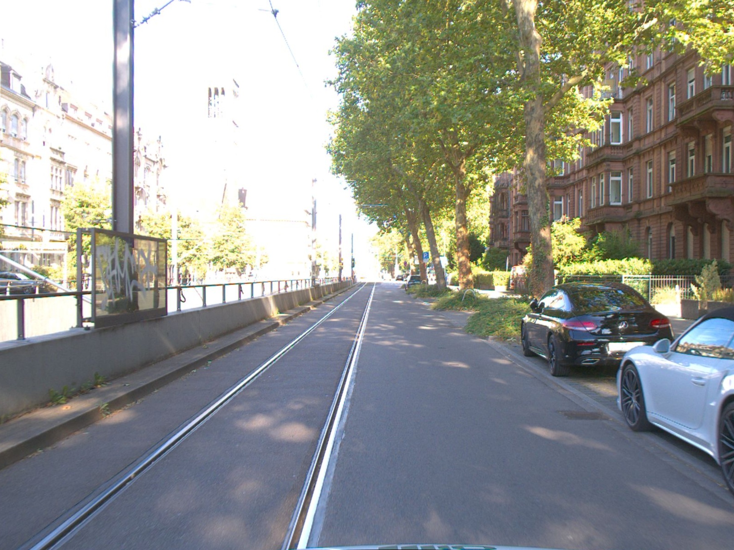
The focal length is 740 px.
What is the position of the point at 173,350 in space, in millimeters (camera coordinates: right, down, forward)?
(-3271, 1223, 12696)

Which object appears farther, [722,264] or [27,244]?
[27,244]

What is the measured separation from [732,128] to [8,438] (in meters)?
33.6

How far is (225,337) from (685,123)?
28.2 m

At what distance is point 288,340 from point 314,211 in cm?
2553

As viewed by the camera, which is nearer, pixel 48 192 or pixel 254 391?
pixel 254 391

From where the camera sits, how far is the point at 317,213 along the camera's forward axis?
4264cm

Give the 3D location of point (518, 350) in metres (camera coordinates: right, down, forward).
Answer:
(3.13, 1.49, 15.23)

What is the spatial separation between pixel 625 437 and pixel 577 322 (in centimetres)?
386

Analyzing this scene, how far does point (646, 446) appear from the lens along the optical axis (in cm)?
689

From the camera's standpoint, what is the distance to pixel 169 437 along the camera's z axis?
280 inches

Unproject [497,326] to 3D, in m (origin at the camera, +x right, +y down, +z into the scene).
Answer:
(3.17, 1.20, 17.98)

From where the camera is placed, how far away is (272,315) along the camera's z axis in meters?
24.4

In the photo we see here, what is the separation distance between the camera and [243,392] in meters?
9.86

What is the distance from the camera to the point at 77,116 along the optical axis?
250ft

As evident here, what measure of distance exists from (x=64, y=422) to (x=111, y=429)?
0.48 meters

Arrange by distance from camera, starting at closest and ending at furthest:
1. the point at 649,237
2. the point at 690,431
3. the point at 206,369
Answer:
the point at 690,431 → the point at 206,369 → the point at 649,237

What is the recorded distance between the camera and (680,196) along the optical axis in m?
35.7

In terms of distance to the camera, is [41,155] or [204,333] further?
[41,155]

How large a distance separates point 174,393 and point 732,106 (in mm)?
30772

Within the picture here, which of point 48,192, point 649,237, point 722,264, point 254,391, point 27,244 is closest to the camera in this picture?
point 254,391

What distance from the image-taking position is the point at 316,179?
140ft

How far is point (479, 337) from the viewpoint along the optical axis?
18.6m
